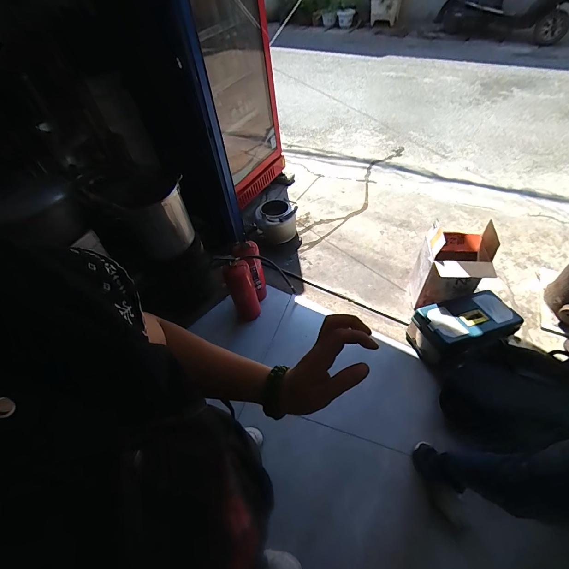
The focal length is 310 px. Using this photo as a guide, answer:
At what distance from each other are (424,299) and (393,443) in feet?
2.40

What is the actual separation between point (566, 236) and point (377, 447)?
194.4 cm

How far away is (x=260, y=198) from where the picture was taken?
2.52 meters

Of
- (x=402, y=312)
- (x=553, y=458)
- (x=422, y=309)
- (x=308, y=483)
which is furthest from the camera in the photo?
(x=402, y=312)

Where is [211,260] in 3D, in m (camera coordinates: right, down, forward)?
(-0.334, -0.111, 1.402)

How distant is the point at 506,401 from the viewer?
1.23 meters

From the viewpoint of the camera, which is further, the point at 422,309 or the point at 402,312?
the point at 402,312

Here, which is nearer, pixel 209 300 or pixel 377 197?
pixel 209 300

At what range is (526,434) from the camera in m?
1.16

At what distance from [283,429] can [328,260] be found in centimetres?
106.5

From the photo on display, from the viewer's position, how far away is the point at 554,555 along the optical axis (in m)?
0.95

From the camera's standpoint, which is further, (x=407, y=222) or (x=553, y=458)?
(x=407, y=222)

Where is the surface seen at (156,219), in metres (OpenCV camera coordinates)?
(-0.540, -0.275, 1.294)

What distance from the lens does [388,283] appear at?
1.86 metres

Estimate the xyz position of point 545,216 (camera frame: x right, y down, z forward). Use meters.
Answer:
(1.897, -0.498, 2.232)

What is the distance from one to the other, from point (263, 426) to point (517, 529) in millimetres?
952

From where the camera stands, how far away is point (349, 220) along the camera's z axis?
2.36 m

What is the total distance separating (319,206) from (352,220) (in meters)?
0.28

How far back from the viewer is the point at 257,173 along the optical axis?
240.8 cm

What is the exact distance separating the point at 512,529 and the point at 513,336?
836mm

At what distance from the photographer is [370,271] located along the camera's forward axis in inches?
75.69

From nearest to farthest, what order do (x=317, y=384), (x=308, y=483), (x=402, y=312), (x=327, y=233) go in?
(x=317, y=384) → (x=308, y=483) → (x=402, y=312) → (x=327, y=233)

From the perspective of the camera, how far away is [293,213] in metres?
2.02
